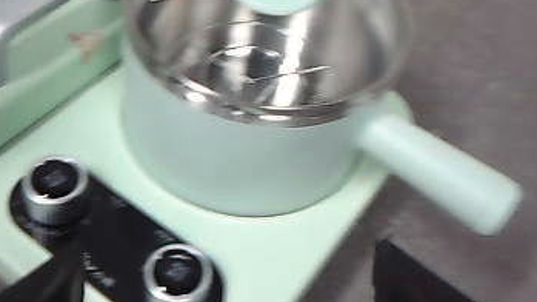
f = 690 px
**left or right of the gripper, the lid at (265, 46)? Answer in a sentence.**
The lid at (265, 46) is positioned to the gripper's right.

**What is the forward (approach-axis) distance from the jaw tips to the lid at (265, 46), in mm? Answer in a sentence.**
Projected onto the approach axis, the distance from the fingertips to the lid at (265, 46) comes to 315 millimeters.

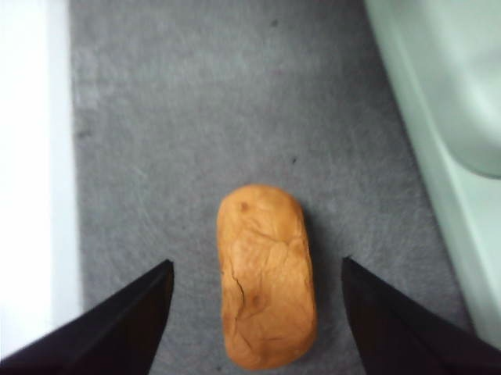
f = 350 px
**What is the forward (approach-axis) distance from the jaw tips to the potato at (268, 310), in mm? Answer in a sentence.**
Projected onto the approach axis, the distance from the fingertips to the potato at (268, 310) comes to 25 millimeters.

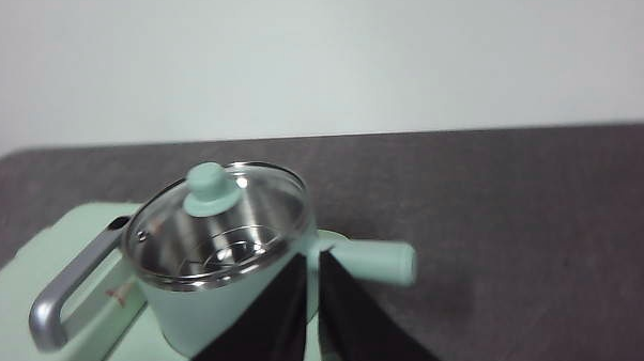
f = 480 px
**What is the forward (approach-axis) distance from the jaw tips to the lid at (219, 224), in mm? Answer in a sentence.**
Projected onto the approach axis, the distance from the fingertips to the lid at (219, 224) comes to 299 millimeters.

